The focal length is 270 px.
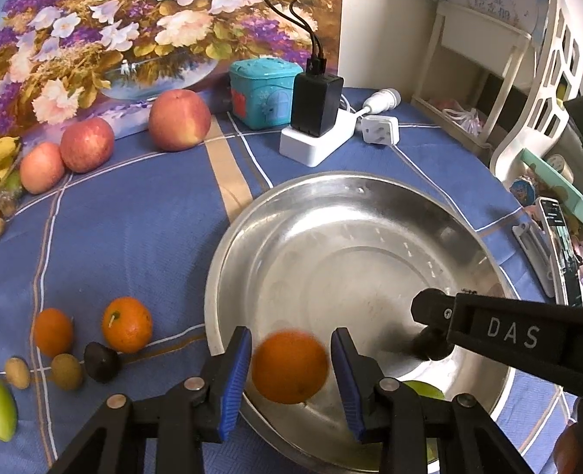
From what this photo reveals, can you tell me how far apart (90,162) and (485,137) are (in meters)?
0.66

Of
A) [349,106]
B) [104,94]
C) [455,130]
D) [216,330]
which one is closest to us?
[216,330]

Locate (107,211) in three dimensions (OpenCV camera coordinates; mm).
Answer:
(-181, -30, 216)

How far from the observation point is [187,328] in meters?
0.16

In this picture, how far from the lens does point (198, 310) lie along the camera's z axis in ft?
0.55

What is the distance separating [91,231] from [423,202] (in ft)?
1.02

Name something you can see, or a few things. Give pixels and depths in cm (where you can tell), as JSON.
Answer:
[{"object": "tablecloth", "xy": [132, 227], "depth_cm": 20.5}, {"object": "flower painting", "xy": [145, 15]}, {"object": "charger block", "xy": [317, 104], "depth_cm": 23.9}, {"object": "blurred orange", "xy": [289, 367], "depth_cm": 10.1}, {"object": "steel basin", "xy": [474, 236], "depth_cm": 19.7}]

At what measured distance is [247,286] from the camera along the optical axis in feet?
0.57

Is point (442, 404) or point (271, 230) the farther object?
point (271, 230)

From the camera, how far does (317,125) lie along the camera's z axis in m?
0.26

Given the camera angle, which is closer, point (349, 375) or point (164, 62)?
point (349, 375)

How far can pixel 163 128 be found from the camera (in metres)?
0.25

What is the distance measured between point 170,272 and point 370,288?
0.15 meters

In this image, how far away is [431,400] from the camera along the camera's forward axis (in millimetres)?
67

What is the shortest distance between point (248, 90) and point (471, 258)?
0.30 meters

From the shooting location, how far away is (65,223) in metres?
0.20

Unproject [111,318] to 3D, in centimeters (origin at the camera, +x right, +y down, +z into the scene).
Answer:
(-11.1, 4.7, 12.9)

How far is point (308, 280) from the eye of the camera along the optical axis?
192 mm
